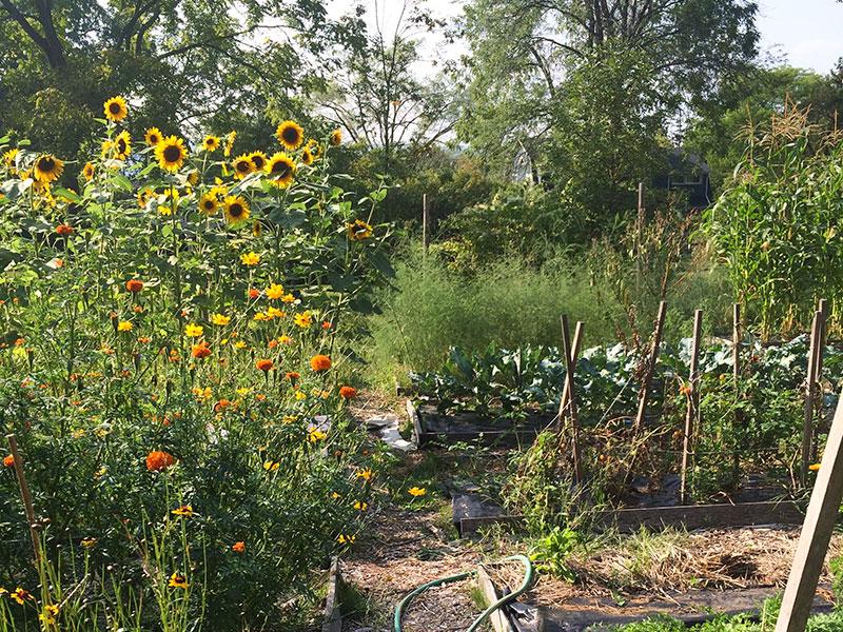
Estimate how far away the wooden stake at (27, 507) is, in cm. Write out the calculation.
Edges: (10, 433), (41, 560)
Real span ≈ 26.6 cm
Span in the image = √((41 − 10)² + (560 − 433)²) = 131 px
Focal length ≈ 870 px
Depth = focal length × real span / span in the image = 870 × 26.6 / 131 = 176.7 cm
